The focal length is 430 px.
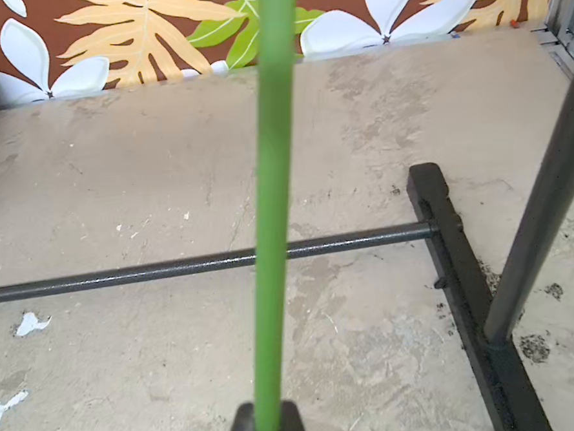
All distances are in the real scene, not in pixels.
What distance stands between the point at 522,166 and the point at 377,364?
0.744 ft

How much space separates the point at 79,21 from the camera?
55.0 centimetres

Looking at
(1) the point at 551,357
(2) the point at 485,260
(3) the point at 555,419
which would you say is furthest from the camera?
(2) the point at 485,260

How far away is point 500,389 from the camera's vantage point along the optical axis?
29.2 cm

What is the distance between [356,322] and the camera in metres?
0.347

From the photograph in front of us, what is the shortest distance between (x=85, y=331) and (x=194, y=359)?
10.5 centimetres

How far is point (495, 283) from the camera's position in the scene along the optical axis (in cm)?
35.3

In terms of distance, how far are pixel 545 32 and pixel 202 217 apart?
48.3 cm

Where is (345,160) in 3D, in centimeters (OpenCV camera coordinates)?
(5.9, -5.4, 45.0)

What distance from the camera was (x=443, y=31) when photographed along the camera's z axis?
58.8cm

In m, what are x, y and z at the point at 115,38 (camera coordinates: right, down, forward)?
(-0.237, -0.229, 0.572)

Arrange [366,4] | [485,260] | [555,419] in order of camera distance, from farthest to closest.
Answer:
[366,4] → [485,260] → [555,419]

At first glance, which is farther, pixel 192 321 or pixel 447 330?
pixel 192 321

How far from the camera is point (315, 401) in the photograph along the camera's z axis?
31.8 centimetres

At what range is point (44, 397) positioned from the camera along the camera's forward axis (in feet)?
1.122

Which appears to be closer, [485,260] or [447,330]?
[447,330]

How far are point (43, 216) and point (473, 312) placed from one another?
0.424 metres

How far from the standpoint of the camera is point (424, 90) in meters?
0.497

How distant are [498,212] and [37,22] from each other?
1.947 ft

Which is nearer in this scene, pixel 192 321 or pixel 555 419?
pixel 555 419

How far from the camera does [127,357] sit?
0.354 metres

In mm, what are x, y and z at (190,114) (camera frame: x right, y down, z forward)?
(-122, -119, 531)

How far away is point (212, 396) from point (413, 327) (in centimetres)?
15.7
